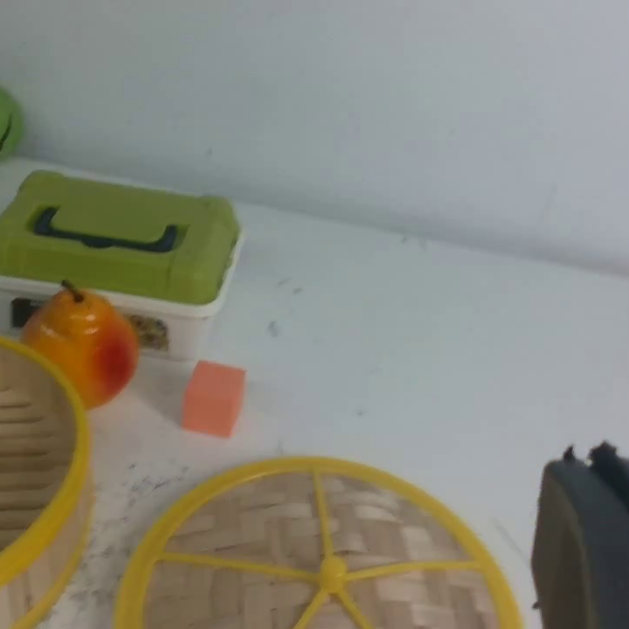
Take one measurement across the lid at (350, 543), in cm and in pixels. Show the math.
Physical span ≈ 20.2 cm
Opposite edges: (141, 543), (480, 543)
Apparent span = 480 - 141 = 339 px
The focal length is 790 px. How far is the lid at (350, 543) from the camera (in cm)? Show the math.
Depth = focal length × physical span / apparent span = 790 × 20.2 / 339 = 47.1 cm
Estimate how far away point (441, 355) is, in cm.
65.7
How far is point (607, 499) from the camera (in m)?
0.103
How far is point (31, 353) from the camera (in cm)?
50.8
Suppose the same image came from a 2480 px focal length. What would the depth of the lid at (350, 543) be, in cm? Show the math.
Depth = focal length × physical span / apparent span = 2480 × 20.2 / 339 = 147.8 cm
